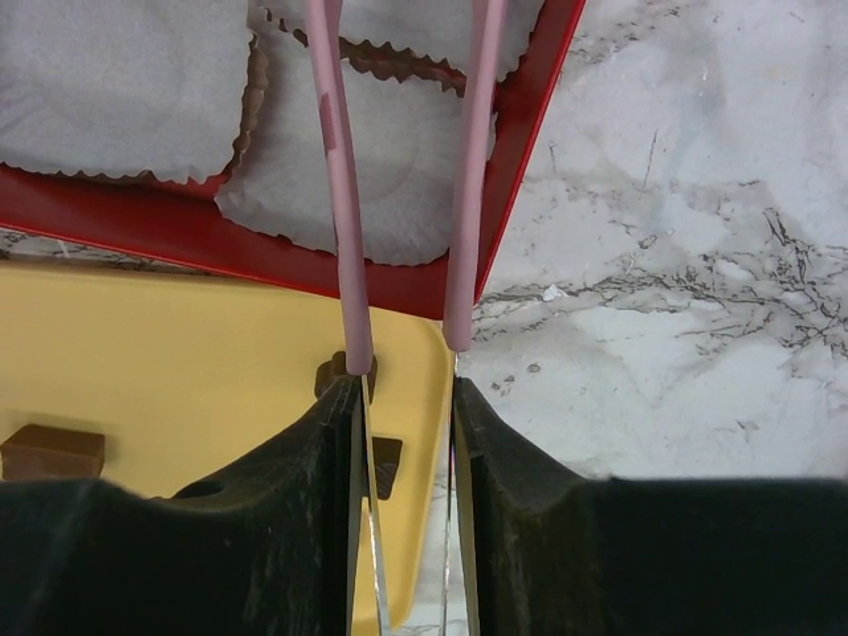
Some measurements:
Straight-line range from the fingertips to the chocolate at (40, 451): 172 mm.
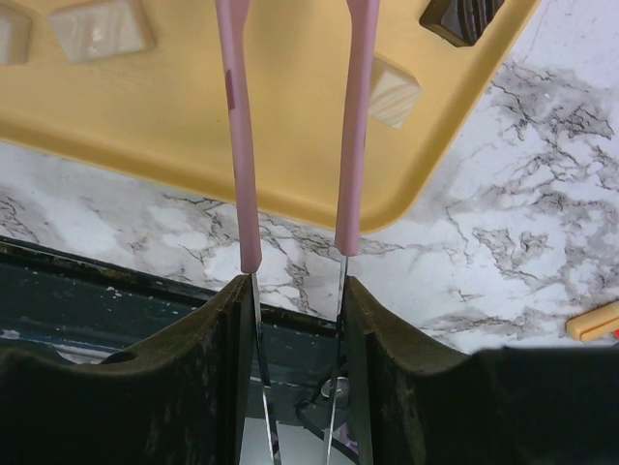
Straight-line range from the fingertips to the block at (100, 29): 130 mm.
